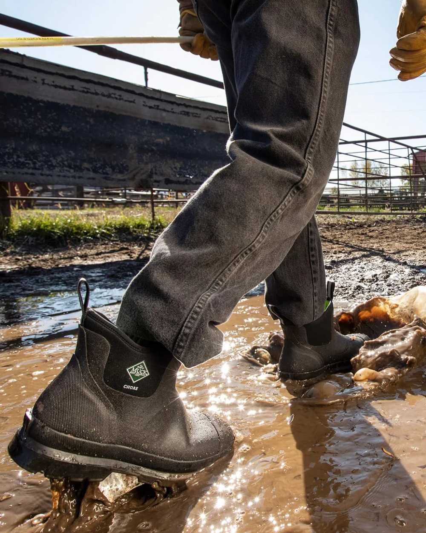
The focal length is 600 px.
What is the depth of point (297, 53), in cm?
88.3
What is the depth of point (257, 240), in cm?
87.3
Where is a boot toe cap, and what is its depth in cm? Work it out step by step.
Position in the image: (222, 434)
Endpoints: (215, 416), (229, 451)
Apparent size = sqrt((229 - 215)^2 + (451 - 416)^2) = 38 px
Real size ≈ 5.9 cm
Distance = focal length * real size / apparent size = 600 * 5.9 / 38 = 93.2 cm
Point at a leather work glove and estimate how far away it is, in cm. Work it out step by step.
Position in the image: (198, 36)
Endpoints: (181, 11), (212, 61)
Apparent size = sqrt((212 - 181)^2 + (61 - 11)^2) = 59 px
Real size ≈ 13.5 cm
Distance = focal length * real size / apparent size = 600 * 13.5 / 59 = 137.3 cm
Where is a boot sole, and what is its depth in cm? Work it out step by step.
Position in the image: (81, 462)
Endpoints: (7, 448), (210, 464)
Apparent size = sqrt((210 - 7)^2 + (464 - 448)^2) = 204 px
Real size ≈ 27.4 cm
Distance = focal length * real size / apparent size = 600 * 27.4 / 204 = 80.6 cm
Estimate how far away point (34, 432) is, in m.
0.80
